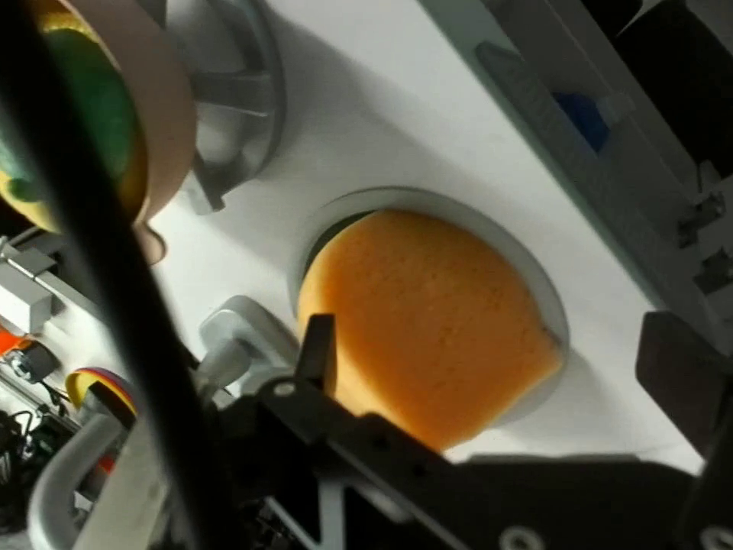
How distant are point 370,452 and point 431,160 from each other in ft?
0.62

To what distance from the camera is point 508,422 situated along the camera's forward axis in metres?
0.32

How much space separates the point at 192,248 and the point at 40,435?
92.5cm

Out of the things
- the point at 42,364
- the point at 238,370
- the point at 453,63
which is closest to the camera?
the point at 453,63

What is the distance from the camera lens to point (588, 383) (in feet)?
0.92

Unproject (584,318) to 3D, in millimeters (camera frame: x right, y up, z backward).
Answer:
(104, -21, -262)

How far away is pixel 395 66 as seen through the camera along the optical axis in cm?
24.2

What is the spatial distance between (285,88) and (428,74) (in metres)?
0.08

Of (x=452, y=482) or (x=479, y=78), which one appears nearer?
(x=452, y=482)

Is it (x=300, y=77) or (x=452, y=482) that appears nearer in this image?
(x=452, y=482)

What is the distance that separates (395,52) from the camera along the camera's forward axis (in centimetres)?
23.8

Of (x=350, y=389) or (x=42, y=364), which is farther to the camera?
(x=42, y=364)

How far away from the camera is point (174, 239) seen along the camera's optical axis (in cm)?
37.4

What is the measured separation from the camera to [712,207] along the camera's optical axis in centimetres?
47.0

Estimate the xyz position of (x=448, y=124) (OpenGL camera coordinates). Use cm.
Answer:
(3.6, 6.6, -24.3)

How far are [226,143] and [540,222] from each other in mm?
168

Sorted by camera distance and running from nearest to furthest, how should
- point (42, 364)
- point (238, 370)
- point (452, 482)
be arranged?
point (452, 482)
point (238, 370)
point (42, 364)

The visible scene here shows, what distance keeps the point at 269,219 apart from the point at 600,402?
0.678 ft

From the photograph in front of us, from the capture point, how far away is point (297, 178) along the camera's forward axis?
303 millimetres

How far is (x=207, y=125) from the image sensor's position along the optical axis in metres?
0.30

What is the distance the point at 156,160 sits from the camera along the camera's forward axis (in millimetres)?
229

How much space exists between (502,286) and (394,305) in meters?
0.05

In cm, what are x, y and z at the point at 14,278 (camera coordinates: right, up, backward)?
(-56.5, -0.6, -93.1)
